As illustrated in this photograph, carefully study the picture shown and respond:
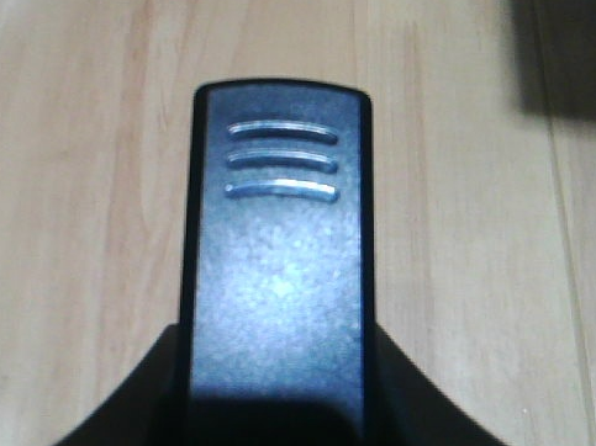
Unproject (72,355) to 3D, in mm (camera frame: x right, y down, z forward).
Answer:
(-74, 44, 197)

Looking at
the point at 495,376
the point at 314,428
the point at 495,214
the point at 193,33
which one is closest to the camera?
the point at 314,428

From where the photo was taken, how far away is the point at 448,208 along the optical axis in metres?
0.22

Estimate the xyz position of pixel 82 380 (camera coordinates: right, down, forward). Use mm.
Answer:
(-70, 51, 195)

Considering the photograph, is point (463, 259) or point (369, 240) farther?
point (463, 259)

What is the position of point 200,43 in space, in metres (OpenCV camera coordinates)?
(-0.040, -0.073, 0.245)

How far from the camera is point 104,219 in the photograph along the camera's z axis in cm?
21.5

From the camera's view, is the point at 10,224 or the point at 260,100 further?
the point at 10,224

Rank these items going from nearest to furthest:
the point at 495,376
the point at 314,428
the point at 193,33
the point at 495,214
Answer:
the point at 314,428
the point at 495,376
the point at 495,214
the point at 193,33

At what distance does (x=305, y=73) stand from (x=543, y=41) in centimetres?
9.5

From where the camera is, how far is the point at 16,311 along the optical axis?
0.20 metres

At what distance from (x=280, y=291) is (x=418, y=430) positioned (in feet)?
0.09

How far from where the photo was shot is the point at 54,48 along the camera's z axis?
245 mm

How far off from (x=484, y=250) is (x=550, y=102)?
6.7 centimetres

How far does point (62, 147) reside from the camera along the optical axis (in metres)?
0.23

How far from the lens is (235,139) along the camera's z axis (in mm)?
97

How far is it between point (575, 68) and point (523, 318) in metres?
0.10

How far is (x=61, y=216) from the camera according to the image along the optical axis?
0.22 metres

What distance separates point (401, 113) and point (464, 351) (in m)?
0.09

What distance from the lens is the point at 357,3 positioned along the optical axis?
0.25 meters

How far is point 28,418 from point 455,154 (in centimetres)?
17.0

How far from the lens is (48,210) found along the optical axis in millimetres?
217

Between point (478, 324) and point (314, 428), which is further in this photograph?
point (478, 324)
